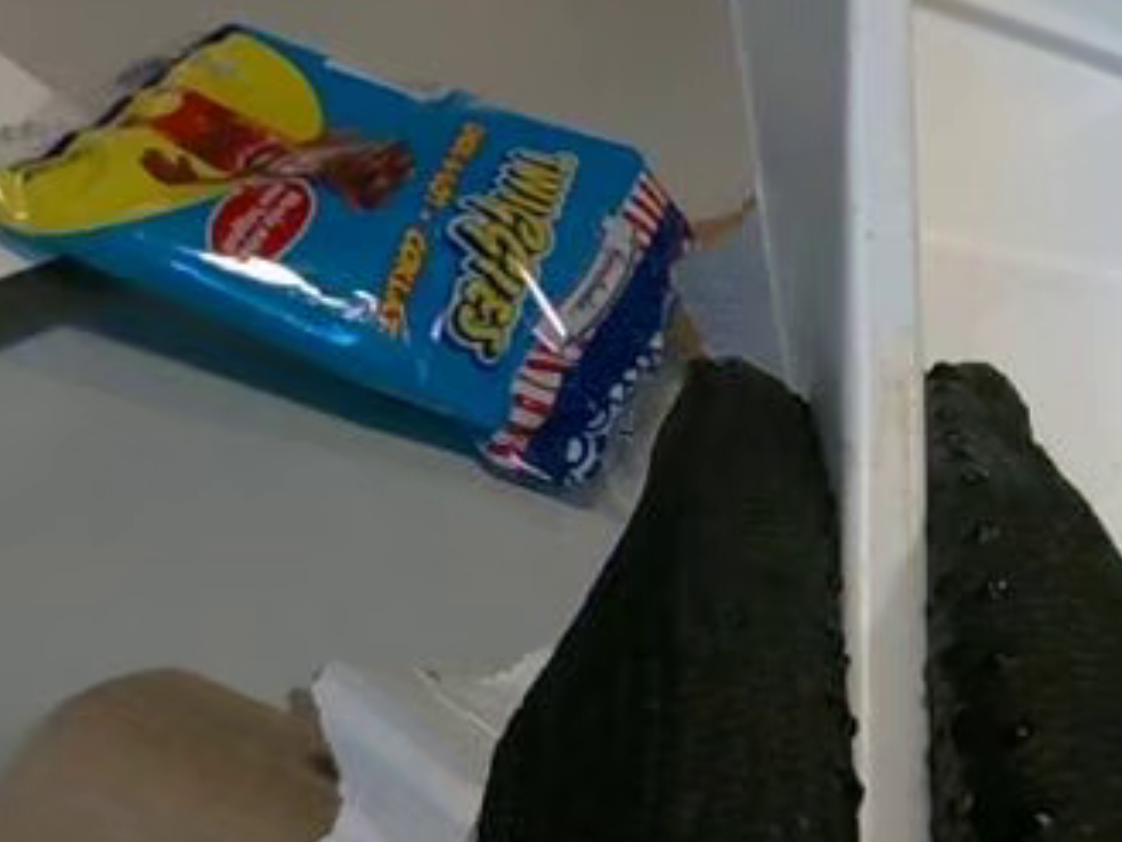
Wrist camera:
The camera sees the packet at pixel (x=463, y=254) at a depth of 0.293 m.
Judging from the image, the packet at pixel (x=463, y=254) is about 0.130 m long.
